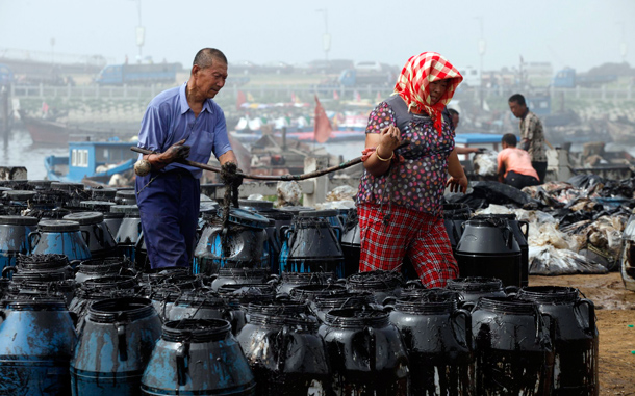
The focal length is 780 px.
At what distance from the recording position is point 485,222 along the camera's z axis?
5.09 m

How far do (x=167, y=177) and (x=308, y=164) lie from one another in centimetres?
882

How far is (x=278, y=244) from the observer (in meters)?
5.12

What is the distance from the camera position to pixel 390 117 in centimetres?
430

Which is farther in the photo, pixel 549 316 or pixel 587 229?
pixel 587 229

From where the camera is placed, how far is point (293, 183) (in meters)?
11.4

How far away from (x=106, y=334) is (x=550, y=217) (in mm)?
7730

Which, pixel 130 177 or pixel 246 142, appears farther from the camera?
pixel 246 142

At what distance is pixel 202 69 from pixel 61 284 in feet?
6.02

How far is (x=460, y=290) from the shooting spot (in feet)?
11.7

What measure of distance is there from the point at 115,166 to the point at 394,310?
3039 cm

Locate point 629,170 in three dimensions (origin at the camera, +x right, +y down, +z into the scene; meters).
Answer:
(6.84, -0.59, 17.05)

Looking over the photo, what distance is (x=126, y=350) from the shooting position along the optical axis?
2605mm

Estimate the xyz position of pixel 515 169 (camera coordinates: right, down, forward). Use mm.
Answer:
(3020, -428, 11828)

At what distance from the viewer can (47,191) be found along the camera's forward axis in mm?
6820

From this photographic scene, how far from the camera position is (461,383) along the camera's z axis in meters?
3.02

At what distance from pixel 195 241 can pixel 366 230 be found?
1.27 m

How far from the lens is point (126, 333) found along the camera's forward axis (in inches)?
103

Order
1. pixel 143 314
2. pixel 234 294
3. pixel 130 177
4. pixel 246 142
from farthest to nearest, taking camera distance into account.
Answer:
pixel 246 142
pixel 130 177
pixel 234 294
pixel 143 314

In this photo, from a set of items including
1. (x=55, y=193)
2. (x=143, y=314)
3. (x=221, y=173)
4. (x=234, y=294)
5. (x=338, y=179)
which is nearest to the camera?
(x=143, y=314)

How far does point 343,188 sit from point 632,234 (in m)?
5.28

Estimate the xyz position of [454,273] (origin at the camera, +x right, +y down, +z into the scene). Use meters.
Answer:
(0.78, 0.43, 4.44)

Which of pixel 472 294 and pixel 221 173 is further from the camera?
pixel 221 173
